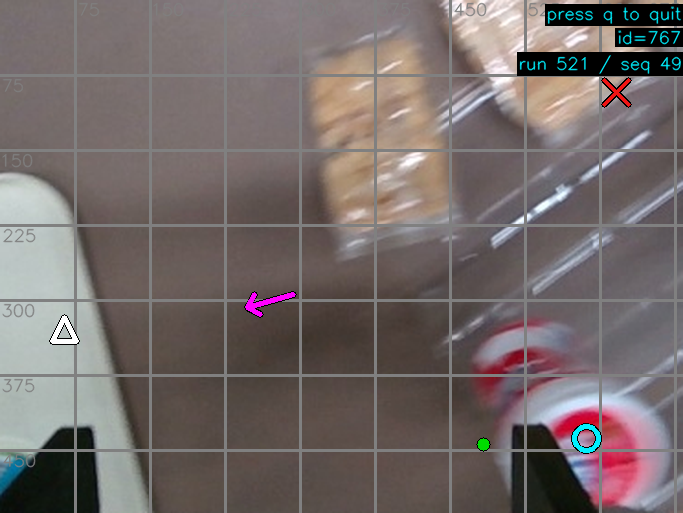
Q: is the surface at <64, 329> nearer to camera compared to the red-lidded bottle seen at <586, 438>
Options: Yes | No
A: No
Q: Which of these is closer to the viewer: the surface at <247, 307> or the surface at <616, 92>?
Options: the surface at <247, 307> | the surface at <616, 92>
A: the surface at <616, 92>
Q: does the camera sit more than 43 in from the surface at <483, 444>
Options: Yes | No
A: No
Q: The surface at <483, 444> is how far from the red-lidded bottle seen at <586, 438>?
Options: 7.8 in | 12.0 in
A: 7.8 in
